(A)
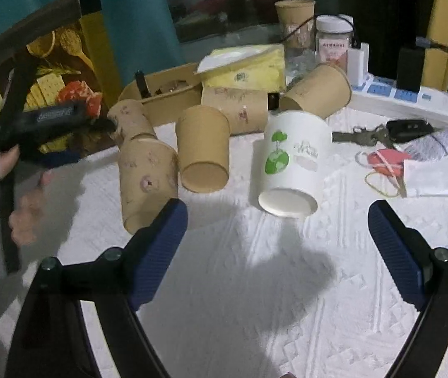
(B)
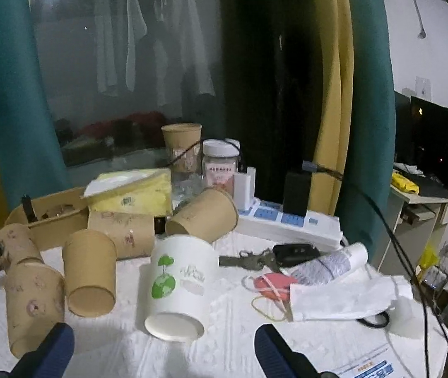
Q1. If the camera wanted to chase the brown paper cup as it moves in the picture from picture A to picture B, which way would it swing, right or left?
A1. Left

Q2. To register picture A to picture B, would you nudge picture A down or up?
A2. Down

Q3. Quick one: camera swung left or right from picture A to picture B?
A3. Right

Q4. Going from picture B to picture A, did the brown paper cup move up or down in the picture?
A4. Up

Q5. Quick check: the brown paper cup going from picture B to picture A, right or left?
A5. Right

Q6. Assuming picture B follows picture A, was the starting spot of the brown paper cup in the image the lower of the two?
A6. No

